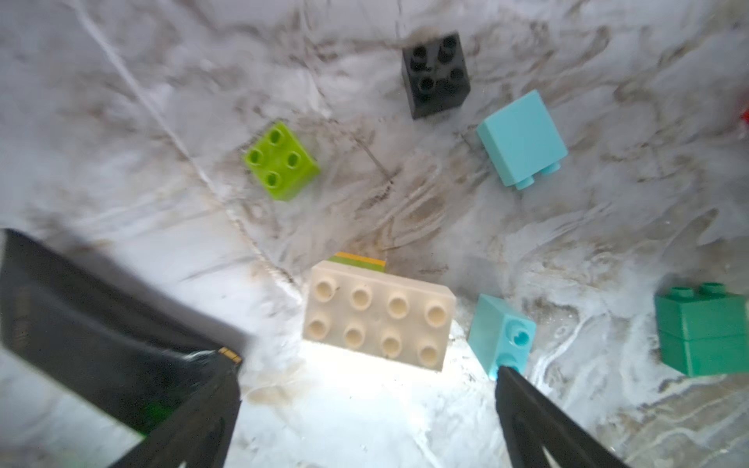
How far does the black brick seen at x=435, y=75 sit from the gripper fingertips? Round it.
About 15 cm straight-line.
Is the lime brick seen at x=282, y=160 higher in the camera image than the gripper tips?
Yes.
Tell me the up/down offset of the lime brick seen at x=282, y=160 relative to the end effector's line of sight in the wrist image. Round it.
Just 5 cm up.
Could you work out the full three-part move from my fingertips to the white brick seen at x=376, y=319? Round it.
0 cm to the right, 1 cm up and 2 cm forward to get there.
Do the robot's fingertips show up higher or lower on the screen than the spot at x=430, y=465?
The robot's fingertips are higher in the photo.
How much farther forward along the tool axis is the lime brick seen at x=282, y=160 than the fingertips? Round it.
Around 9 cm forward.
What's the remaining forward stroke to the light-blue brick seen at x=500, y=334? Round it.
Around 3 cm to go.
